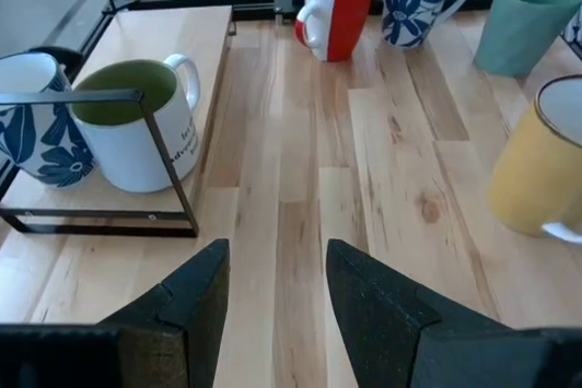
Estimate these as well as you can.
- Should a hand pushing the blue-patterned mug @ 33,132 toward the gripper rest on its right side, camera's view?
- No
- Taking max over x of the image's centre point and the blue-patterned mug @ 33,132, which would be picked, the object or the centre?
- The centre
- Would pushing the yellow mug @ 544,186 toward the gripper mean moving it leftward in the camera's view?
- Yes
